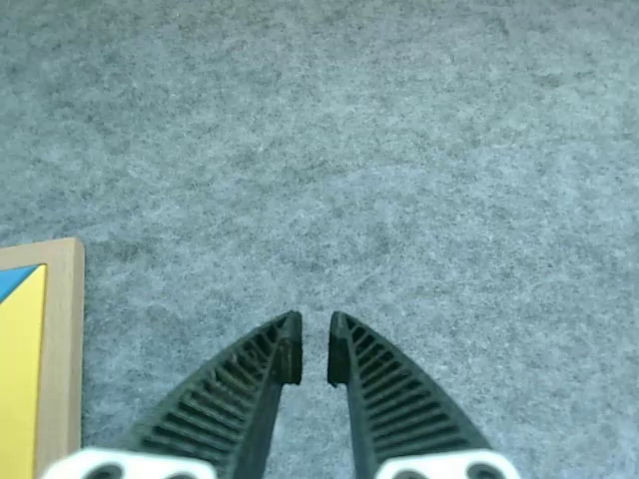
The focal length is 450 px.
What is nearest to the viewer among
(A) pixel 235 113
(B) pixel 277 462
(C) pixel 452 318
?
(B) pixel 277 462

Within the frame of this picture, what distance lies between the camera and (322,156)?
0.202 m

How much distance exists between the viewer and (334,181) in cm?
19.6

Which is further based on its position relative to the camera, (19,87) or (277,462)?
(19,87)

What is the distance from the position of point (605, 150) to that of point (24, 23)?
0.296m

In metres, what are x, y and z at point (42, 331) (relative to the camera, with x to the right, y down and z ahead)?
(-0.100, 0.032, 0.156)

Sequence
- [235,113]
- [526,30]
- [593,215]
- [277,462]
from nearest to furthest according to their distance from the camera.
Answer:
[277,462] < [593,215] < [235,113] < [526,30]

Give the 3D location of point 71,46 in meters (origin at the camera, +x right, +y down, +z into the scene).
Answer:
(-0.130, -0.098, 0.227)

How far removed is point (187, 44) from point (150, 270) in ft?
0.405

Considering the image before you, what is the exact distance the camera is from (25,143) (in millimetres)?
201

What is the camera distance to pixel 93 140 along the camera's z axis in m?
0.202

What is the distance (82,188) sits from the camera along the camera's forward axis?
0.630 feet

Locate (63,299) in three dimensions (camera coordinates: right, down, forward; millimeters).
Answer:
(-96, 21, 162)

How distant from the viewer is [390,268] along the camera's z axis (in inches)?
7.02

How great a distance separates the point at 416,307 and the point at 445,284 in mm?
15

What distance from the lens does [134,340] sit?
16.4cm

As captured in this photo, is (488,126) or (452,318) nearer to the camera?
(452,318)

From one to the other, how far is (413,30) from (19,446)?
247 millimetres

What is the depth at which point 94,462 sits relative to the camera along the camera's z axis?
70mm

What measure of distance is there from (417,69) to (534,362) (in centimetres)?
14.8

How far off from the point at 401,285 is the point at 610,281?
0.082m

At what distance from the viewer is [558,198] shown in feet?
0.635

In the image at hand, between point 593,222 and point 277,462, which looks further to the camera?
point 593,222
